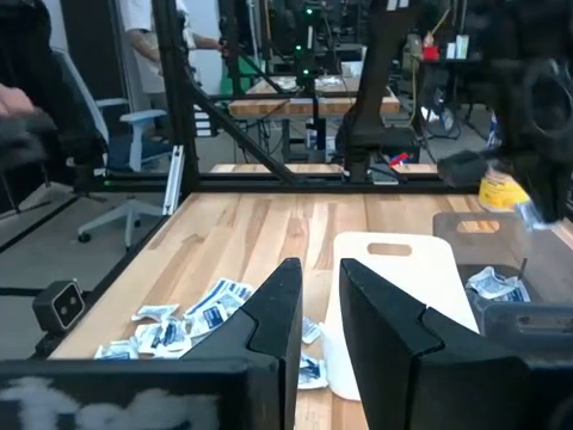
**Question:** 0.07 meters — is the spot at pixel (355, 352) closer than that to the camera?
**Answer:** no

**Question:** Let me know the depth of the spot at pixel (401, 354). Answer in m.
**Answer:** 0.067

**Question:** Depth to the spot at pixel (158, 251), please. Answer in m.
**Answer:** 0.650

